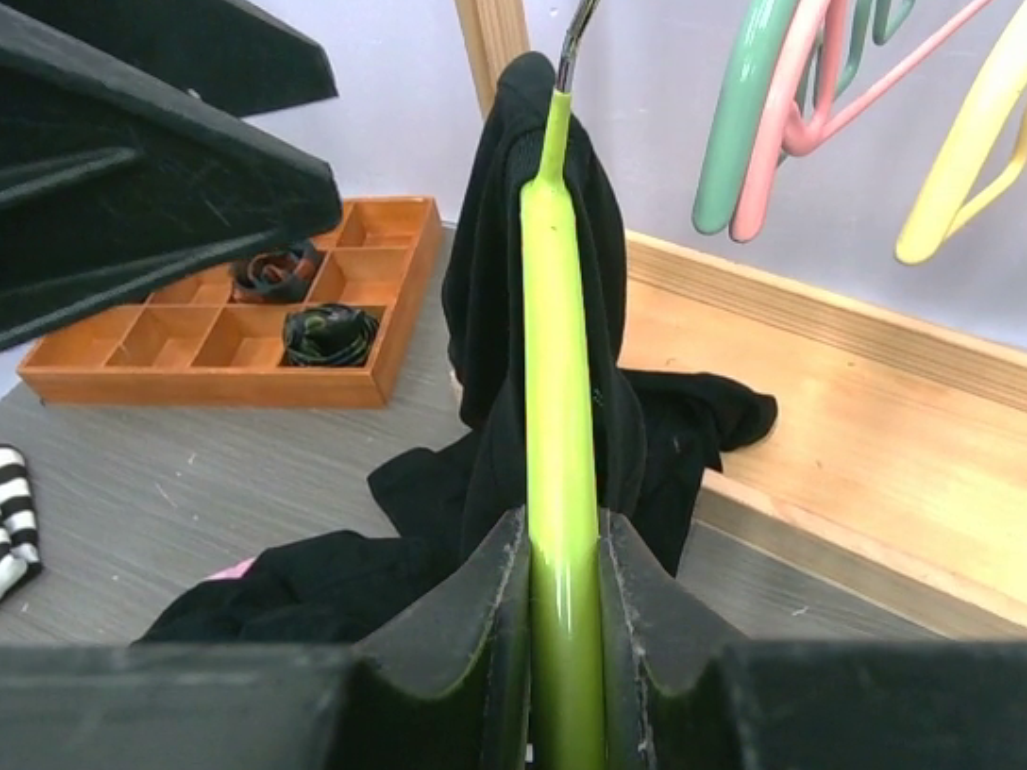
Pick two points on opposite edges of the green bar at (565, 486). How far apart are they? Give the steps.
Actual size: about 1.1 cm
Edges: (529, 487), (595, 486)
Size in the image = sqrt((595 - 529)^2 + (487 - 486)^2) = 66 px
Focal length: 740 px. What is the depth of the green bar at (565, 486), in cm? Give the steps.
Depth = focal length * actual size / size in the image = 740 * 1.1 / 66 = 12.3 cm
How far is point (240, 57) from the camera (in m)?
0.182
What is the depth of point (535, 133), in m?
0.172
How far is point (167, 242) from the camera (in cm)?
14.1
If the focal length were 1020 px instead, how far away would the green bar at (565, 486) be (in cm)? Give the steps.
Depth = focal length * actual size / size in the image = 1020 * 1.1 / 66 = 17.0 cm
